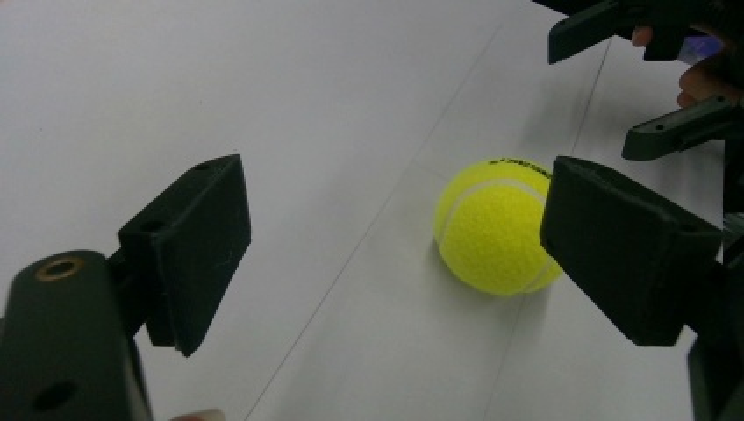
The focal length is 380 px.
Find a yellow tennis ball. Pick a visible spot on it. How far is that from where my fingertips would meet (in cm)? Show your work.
Where the fingertips would meet: pixel (388, 194), depth ≈ 10.8 cm
Yellow tennis ball: pixel (492, 227), depth ≈ 16.2 cm
Forward = object depth − fingertip depth = 16.2 − 10.8 = 5.4 cm
Right of the fingertips ≈ 4.6 cm
Down from the fingertips ≈ 1.2 cm
Total distance = √(forward² + right² + down²) = √(5.4² + 4.6² + 1.2²) = 7.2 cm
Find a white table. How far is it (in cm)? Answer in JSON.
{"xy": [264, 86], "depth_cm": 25.8}
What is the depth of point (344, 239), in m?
0.210
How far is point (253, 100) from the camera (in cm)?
25.0
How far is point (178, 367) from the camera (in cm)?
16.5
